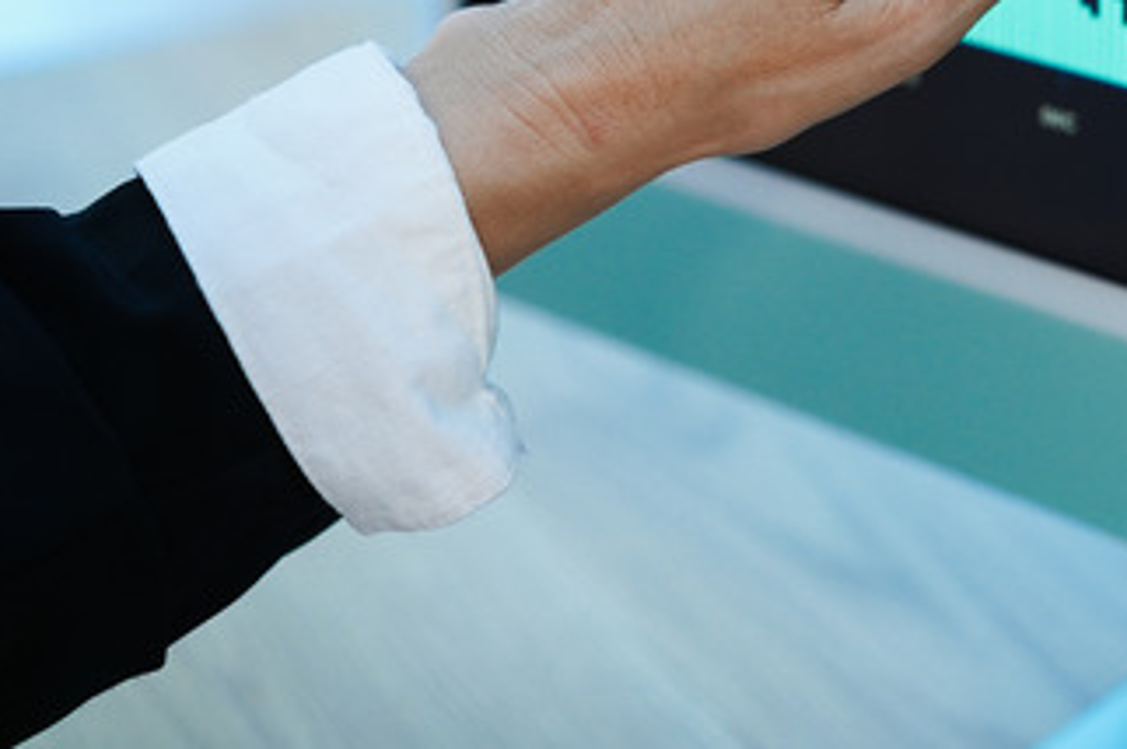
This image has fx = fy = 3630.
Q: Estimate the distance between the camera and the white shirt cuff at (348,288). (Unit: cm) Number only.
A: 74
